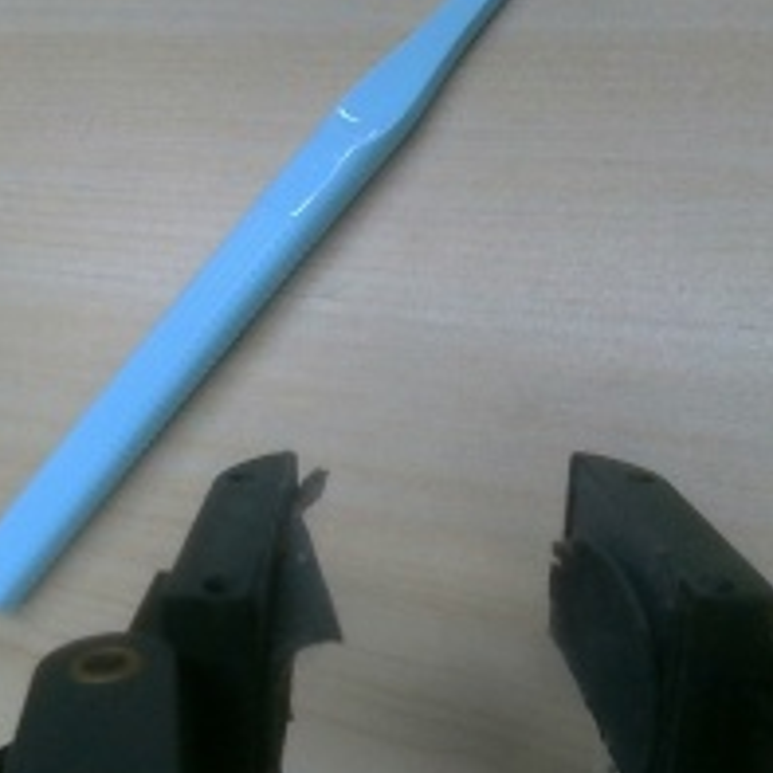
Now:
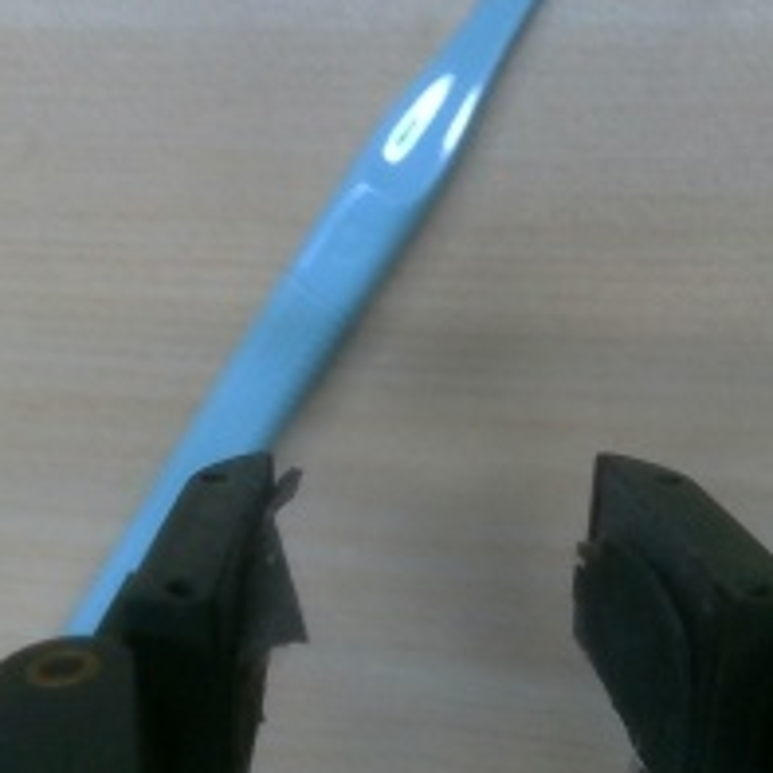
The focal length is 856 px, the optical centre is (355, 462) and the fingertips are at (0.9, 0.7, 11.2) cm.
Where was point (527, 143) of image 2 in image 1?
[479, 117]
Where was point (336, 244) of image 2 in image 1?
[296, 182]
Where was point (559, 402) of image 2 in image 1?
[498, 339]
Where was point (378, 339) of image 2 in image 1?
[327, 273]
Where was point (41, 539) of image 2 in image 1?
[6, 445]
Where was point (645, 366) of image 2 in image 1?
[582, 309]
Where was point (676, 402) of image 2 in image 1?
[614, 343]
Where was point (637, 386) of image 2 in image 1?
[575, 327]
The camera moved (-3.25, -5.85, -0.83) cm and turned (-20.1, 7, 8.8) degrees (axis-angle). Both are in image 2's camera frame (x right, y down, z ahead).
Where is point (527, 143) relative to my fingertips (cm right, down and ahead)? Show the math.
In image 1: (479, 117)
Lens distortion: small
Corrected for the turn = (479, 117) rotated by (20.1, -7, -8.8) degrees = (296, -316)
Shift in y = -316 - 143 = -459 px
Pixels from centre = -316 - 462 = -778 px
Depth = (focal length · move down - pixels from centre · move ahead) / shift = (856 · (-5.85) - (-778) · (-0.83)) / (-459) = (-5007.6 - 645.74) / (-459) = -5653.34 / (-459) = 12.3 cm
Right of the camera = (x - centre x) · depth / focal length = (527 - 355) · 12.3 / 856 = 2.5 cm
Down from the camera = (y - centre y) · depth / focal length = (143 - 462) · 12.3 / 856 = -4.6 cm
Offset = (right, down, depth) - fingertips = (2.5, -4.6, 12.3) - (0.9, 0.7, 11.2) = (1.6, -5.3, 1.1) cm
Between the fingers? no
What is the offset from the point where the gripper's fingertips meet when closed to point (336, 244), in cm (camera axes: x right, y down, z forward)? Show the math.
In image 1: (296, 182)
Lens distortion: small
Corrected for the turn = (296, 182) rotated by (20.1, -7, -8.8) degrees = (86, -197)
Shift in y = -197 - 244 = -441 px
Pixels from centre = -197 - 462 = -659 px
Depth = (focal length · move down - pixels from centre · move ahead) / shift = (856 · (-5.85) - (-659) · (-0.83)) / (-441) = (-5007.6 - 546.97) / (-441) = -5554.57 / (-441) = 12.6 cm
Right of the camera = (x - centre x) · depth / focal length = (336 - 355) · 12.6 / 856 = -0.3 cm
Down from the camera = (y - centre y) · depth / focal length = (244 - 462) · 12.6 / 856 = -3.2 cm
Offset = (right, down, depth) - fingertips = (-0.3, -3.2, 12.6) - (0.9, 0.7, 11.2) = (-1.2, -3.9, 1.4) cm
Between the fingers? no
